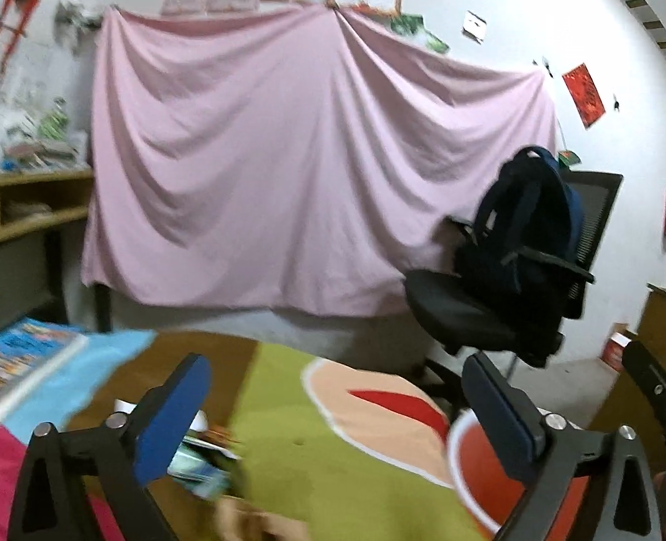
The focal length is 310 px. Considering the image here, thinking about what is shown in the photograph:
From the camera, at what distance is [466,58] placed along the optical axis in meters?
0.926

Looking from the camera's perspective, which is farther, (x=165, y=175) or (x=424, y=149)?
(x=424, y=149)

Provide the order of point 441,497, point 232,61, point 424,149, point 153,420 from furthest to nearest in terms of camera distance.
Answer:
1. point 424,149
2. point 232,61
3. point 441,497
4. point 153,420

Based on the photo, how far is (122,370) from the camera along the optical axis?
0.264 m

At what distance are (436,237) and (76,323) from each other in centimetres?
160.5

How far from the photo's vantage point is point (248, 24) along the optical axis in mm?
787

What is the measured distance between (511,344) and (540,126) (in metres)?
1.011

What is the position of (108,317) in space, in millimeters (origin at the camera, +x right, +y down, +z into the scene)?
(-949, 201, 1015)

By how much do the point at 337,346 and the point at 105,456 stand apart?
1185 millimetres

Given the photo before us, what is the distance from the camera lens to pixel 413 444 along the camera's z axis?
0.257m

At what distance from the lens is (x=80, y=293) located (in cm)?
98.9

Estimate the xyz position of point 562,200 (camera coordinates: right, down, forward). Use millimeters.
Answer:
(546, -165, 557)

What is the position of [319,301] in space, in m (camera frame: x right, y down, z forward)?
(-0.049, 0.112, 1.096)

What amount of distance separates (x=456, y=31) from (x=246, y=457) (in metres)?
1.447

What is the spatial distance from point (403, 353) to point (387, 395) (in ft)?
3.183

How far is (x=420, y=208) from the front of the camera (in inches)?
41.53

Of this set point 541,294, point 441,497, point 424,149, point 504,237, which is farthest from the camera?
point 424,149

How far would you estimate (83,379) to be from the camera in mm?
231

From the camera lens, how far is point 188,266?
987 mm

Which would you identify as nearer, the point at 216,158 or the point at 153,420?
the point at 153,420

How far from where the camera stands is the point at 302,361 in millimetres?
358

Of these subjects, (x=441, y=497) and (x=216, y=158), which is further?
(x=216, y=158)

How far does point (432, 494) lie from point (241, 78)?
3.704 ft
